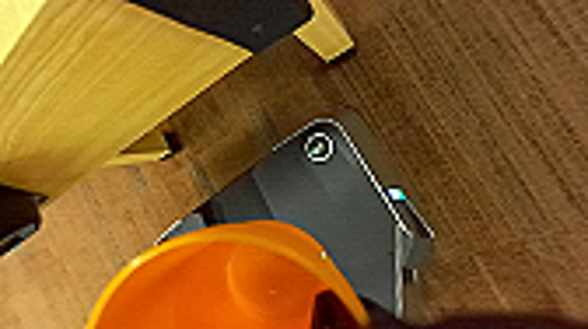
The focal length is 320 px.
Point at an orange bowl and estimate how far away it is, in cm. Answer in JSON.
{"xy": [229, 281], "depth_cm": 16.2}
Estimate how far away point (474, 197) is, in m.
0.76
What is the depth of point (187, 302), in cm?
15.1
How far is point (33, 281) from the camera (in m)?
1.71
